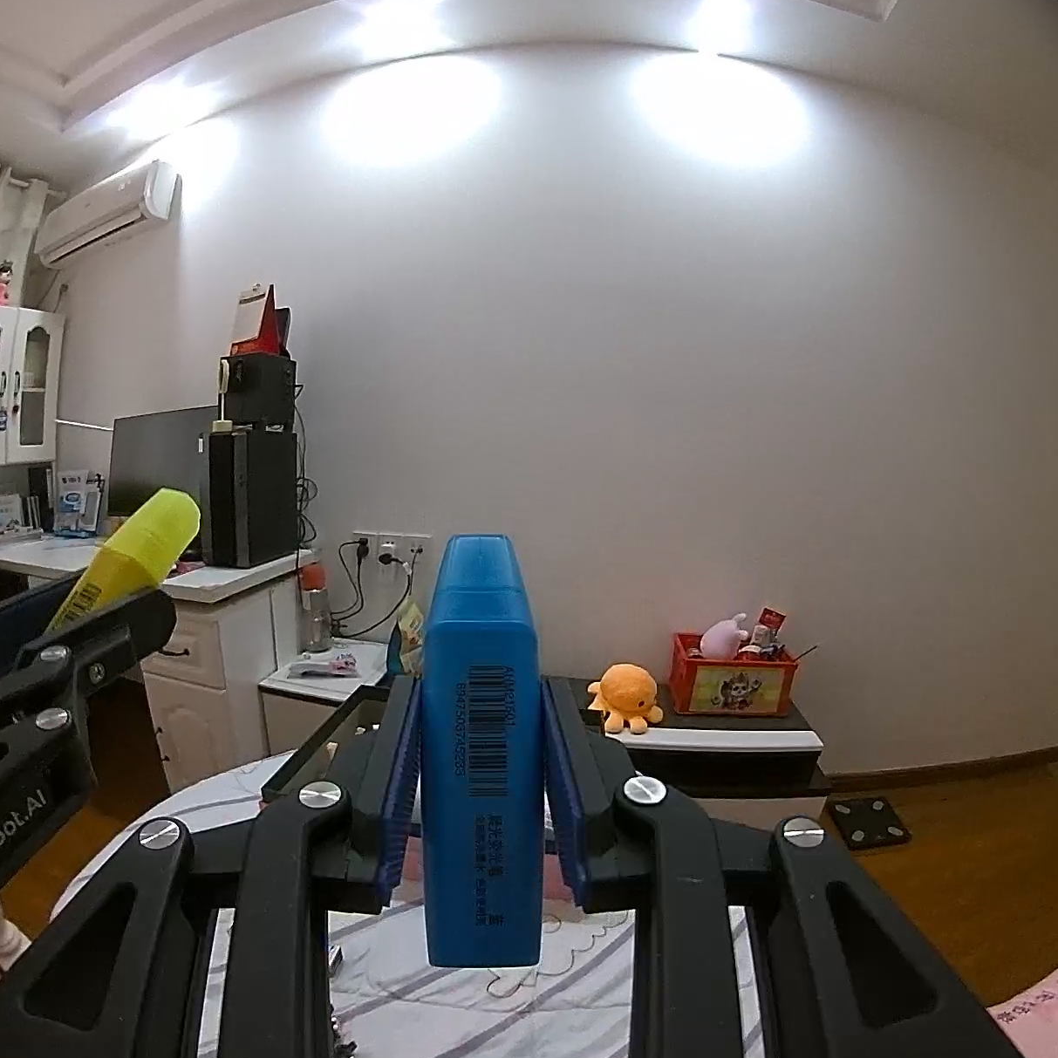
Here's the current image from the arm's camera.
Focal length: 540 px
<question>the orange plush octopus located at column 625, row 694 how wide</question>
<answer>That'd be about 16 cm.</answer>
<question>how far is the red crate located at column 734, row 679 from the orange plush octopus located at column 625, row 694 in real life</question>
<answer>roughly 31 cm</answer>
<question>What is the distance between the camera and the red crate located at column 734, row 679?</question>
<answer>Depth: 125 cm.</answer>
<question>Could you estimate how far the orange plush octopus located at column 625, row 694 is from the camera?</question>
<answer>That's 123 cm.</answer>
